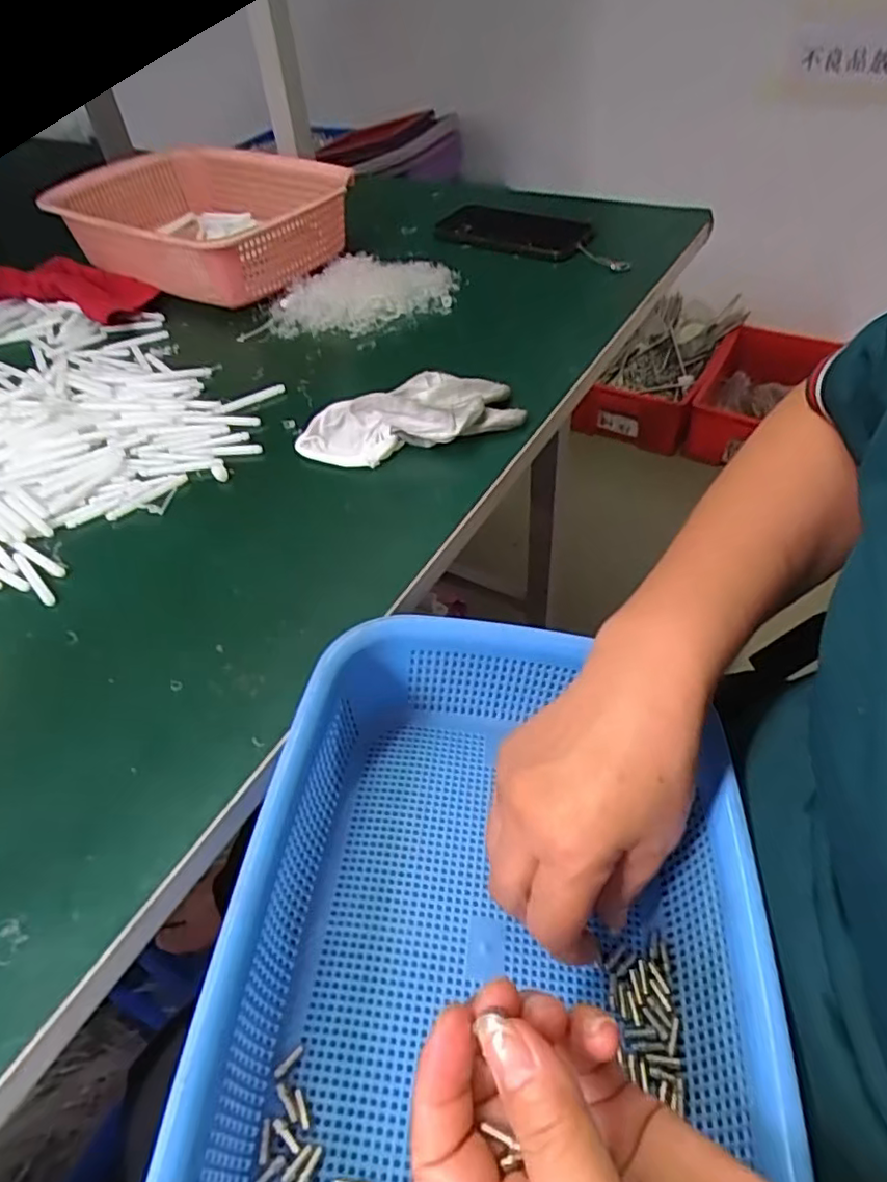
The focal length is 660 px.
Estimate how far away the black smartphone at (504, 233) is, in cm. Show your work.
Edge pixels: (438, 221), (586, 246)
Real size across the view ≈ 15.6 cm
Size in the image = √((586 - 438)² + (246 - 221)²) = 150 px
Distance = focal length × real size / size in the image = 660 × 15.6 / 150 = 68.6 cm
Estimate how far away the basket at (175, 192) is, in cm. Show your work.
Edge pixels: (37, 205), (346, 237)
Real size across the view ≈ 32.8 cm
Size in the image = √((346 - 37)² + (237 - 205)²) = 311 px
Distance = focal length × real size / size in the image = 660 × 32.8 / 311 = 69.6 cm
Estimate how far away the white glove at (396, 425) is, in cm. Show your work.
Edge pixels: (295, 449), (510, 389)
Real size across the view ≈ 15.8 cm
Size in the image = √((510 - 295)² + (449 - 389)²) = 223 px
Distance = focal length × real size / size in the image = 660 × 15.8 / 223 = 46.8 cm
